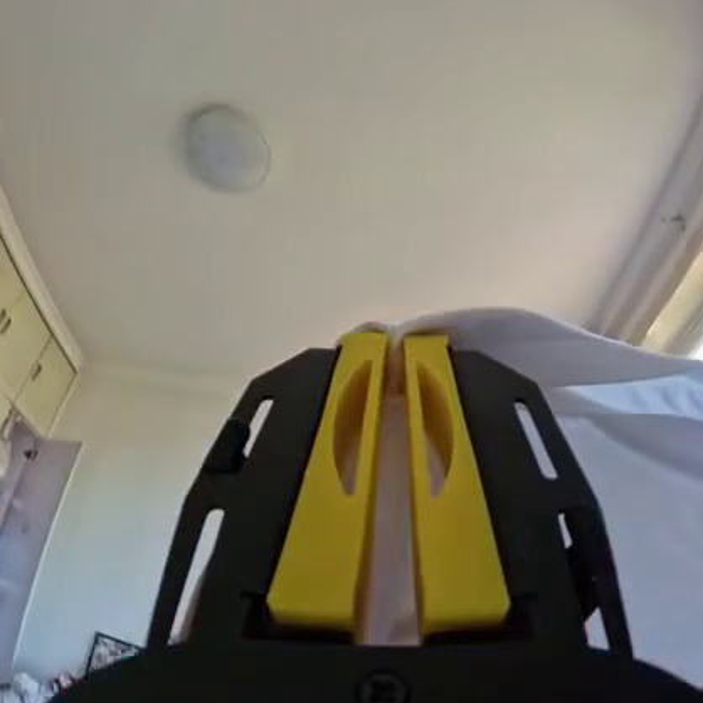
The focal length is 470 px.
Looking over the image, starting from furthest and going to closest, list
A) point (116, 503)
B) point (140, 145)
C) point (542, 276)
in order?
point (116, 503)
point (542, 276)
point (140, 145)

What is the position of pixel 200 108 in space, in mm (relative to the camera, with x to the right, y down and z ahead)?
(-667, -1026, 1817)

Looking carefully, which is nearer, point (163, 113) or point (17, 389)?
point (163, 113)

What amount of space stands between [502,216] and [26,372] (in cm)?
307.1

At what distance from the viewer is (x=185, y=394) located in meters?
3.209

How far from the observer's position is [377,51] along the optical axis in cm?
156.8

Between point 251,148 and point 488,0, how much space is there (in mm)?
1161

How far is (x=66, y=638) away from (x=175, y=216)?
2.411 m

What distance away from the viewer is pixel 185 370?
3259 mm

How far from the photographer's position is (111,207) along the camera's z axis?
2262mm

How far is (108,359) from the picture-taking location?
3.298 m

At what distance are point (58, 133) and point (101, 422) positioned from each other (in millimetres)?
1921

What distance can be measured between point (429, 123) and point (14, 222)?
2.469 metres

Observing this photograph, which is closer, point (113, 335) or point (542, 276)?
point (542, 276)

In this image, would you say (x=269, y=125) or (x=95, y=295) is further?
(x=95, y=295)

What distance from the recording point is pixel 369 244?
2291mm

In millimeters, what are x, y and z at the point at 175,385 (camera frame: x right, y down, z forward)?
(-1252, 252, 3253)

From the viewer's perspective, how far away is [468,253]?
7.431ft

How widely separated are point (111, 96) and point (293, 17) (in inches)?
35.91

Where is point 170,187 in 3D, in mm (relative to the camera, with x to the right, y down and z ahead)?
(-895, -782, 2137)

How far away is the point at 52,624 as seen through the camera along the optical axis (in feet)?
7.157

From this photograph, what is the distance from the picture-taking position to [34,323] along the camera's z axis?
2817mm

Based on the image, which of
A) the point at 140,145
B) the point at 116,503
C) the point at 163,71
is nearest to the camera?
the point at 163,71
